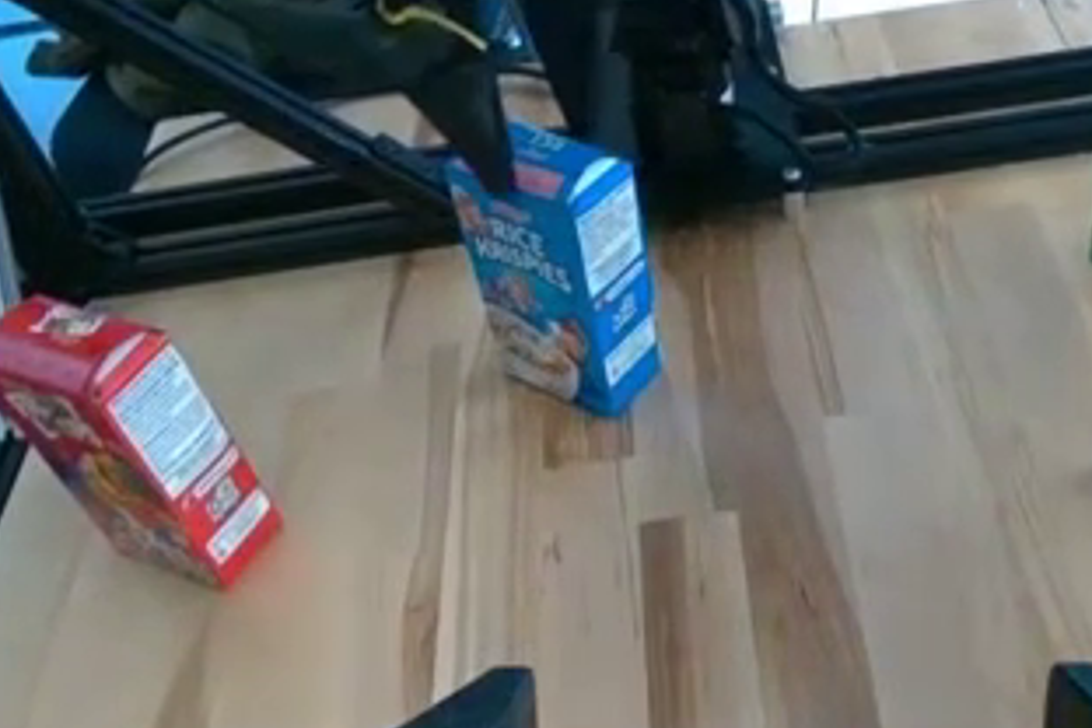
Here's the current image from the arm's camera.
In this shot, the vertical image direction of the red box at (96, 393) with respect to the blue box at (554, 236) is down.
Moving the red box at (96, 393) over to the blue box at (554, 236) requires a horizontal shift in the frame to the right.
